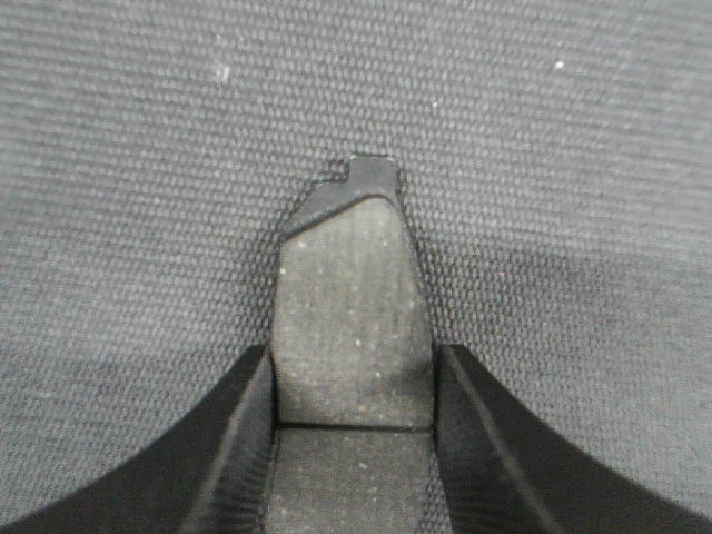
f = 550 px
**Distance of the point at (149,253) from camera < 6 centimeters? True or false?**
False.

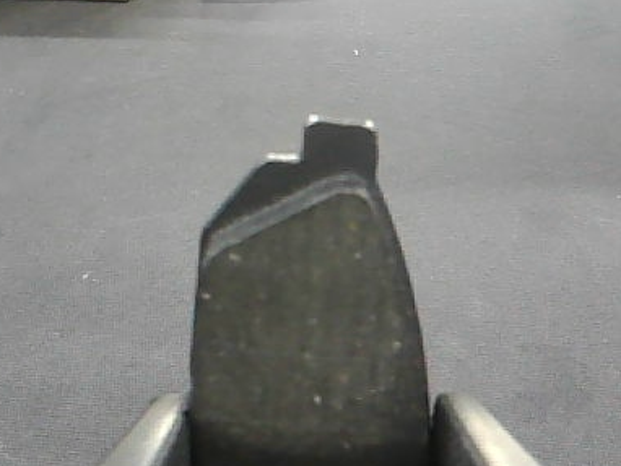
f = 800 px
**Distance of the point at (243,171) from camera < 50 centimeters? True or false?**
False.

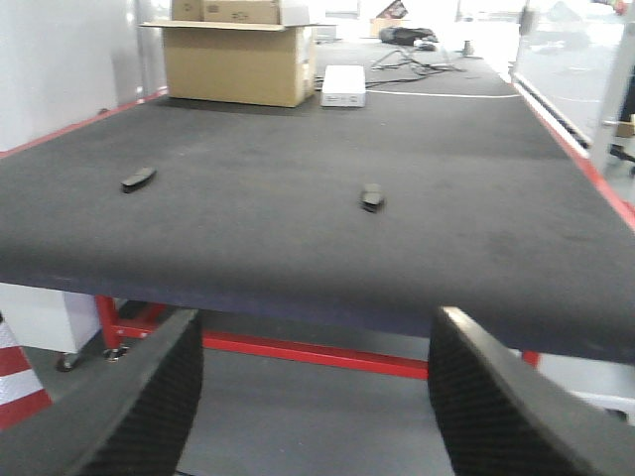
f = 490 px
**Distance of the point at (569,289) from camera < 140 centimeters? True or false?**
True.

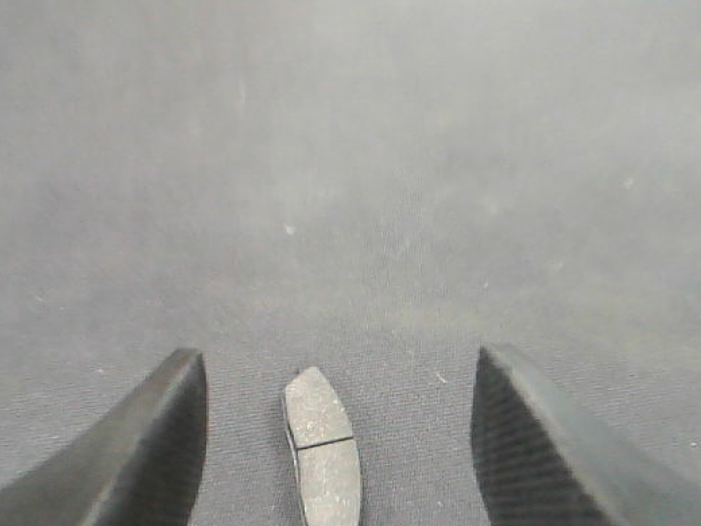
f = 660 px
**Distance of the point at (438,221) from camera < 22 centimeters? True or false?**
False.

